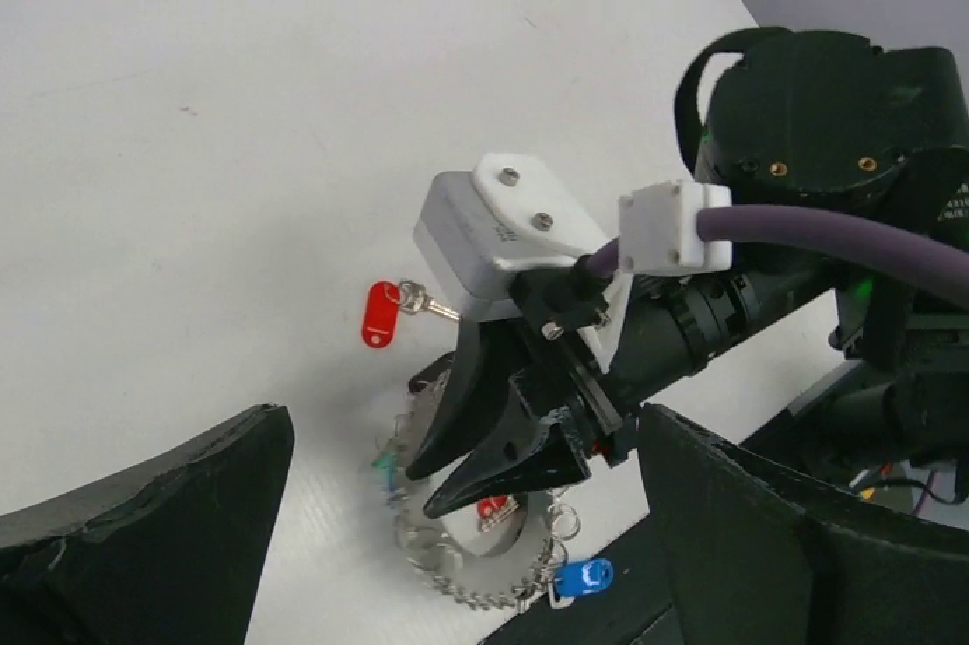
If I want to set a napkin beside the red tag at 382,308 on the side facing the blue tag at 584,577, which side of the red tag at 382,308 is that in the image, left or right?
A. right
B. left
A
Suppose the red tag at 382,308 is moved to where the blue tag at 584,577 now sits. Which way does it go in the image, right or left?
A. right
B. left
A
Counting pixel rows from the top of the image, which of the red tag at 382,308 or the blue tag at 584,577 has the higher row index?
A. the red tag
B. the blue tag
B
